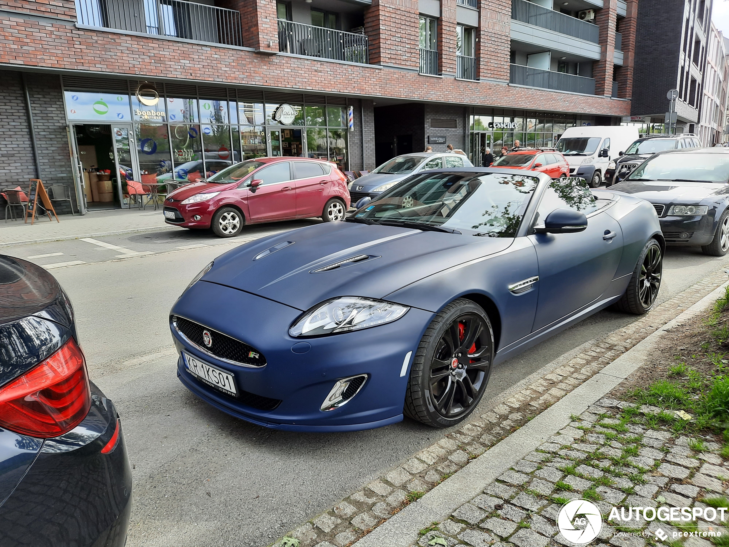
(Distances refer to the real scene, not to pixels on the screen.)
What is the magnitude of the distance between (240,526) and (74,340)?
116 cm

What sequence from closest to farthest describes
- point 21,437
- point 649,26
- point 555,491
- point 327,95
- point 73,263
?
point 21,437 → point 555,491 → point 73,263 → point 327,95 → point 649,26

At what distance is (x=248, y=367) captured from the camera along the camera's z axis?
260 cm

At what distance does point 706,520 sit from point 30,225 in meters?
14.5

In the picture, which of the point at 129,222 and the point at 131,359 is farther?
the point at 129,222

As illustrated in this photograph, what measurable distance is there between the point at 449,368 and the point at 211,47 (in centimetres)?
1567

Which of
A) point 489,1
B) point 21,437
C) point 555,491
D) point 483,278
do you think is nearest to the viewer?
point 21,437

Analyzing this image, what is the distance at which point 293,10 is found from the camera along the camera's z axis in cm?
1948

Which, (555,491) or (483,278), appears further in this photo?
(483,278)

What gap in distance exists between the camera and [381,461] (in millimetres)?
2771

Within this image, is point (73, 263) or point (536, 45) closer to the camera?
point (73, 263)

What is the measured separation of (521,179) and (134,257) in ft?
23.0

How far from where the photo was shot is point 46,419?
1.39 m

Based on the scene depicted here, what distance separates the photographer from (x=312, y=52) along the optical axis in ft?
63.8

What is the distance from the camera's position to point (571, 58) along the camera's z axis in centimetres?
3375

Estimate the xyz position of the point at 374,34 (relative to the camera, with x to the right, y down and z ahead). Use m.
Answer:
(0.41, -9.34, 20.25)

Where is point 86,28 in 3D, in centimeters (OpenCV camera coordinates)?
(-716, -632, 1338)

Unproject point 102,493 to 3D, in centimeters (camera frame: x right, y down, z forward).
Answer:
(-75, 63, 149)

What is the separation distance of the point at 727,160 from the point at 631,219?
17.6 ft

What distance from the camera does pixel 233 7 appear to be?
1753 cm

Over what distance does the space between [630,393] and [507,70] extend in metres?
26.2

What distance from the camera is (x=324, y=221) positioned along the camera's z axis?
527 inches

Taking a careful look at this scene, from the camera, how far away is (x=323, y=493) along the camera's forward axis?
2504 millimetres
